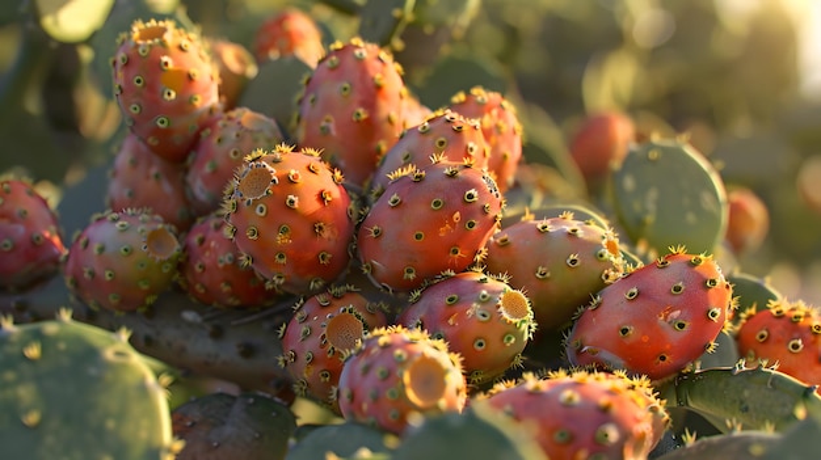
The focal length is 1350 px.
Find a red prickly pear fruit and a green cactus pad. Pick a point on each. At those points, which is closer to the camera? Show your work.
Red prickly pear fruit: at (655, 317), depth: about 57.1 cm
Green cactus pad: at (669, 197), depth: about 74.1 cm
Compare the depths: 57.1 < 74.1
Closer: red prickly pear fruit
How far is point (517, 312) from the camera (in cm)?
56.2
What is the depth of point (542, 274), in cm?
59.6
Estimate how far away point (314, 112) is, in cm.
64.6
